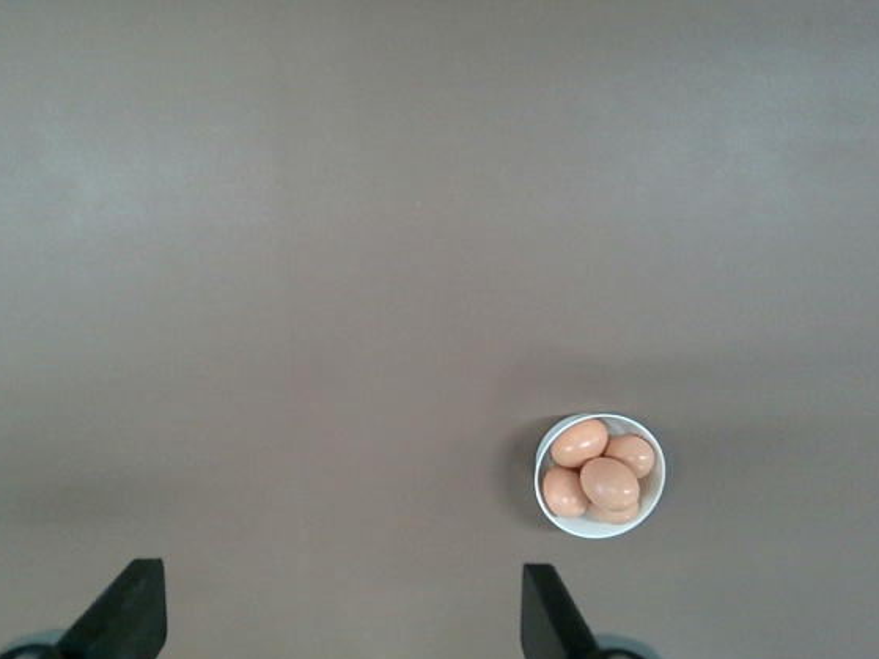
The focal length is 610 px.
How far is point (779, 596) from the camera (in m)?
0.61
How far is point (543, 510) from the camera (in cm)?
59.5
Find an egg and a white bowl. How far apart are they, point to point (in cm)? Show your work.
Egg: pixel (582, 442), depth ≈ 54.2 cm
White bowl: pixel (582, 526), depth ≈ 55.3 cm
Offset across the image ≈ 7.8 cm
Depth offset = 55.3 - 54.2 = 1.1 cm
Straight-line distance = √(offset across the image² + depth offset²) = √(7.8² + 1.1²) = 7.9 cm
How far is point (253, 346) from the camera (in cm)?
56.7
